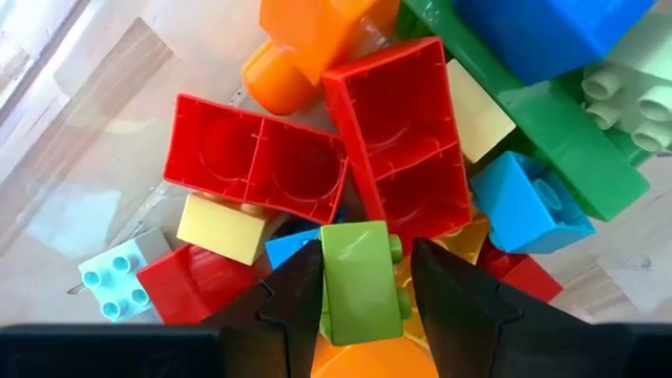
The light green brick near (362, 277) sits 9.5 centimetres from the camera.
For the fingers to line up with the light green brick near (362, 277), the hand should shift 0.3 centimetres to the left.
